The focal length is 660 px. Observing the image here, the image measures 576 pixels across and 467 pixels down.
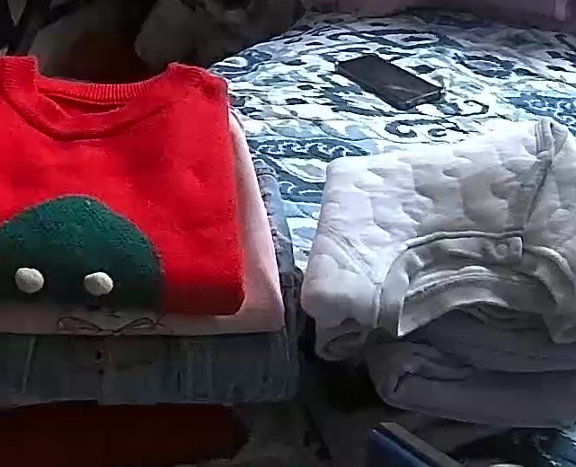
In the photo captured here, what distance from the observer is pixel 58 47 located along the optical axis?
71.07 inches

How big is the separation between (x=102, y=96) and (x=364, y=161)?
182mm

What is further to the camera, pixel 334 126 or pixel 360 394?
pixel 334 126

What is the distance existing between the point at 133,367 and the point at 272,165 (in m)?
0.419

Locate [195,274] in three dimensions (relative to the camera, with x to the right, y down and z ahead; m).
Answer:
(-0.047, 0.021, 0.340)

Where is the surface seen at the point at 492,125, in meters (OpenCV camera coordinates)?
(0.262, -0.135, 0.809)

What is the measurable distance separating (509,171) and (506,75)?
0.577 m

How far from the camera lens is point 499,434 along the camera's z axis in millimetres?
436

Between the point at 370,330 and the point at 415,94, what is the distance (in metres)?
0.576

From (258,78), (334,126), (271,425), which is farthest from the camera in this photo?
(258,78)

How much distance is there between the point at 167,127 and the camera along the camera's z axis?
39.9 cm

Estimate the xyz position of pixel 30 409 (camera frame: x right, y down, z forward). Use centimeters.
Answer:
(-16.2, 11.4, 39.3)

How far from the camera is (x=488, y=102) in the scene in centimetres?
86.4

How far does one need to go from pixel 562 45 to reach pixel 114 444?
3.075 feet

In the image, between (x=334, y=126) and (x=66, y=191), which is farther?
(x=334, y=126)

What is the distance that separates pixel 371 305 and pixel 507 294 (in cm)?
9.0

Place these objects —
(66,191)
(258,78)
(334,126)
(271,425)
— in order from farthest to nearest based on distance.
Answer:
1. (258,78)
2. (334,126)
3. (271,425)
4. (66,191)

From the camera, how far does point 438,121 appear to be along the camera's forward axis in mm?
820

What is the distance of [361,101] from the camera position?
87.0cm

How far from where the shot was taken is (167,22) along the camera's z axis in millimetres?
1712

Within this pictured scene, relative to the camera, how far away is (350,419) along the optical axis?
1.306ft

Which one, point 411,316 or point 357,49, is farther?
point 357,49

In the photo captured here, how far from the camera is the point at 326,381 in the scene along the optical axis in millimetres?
424
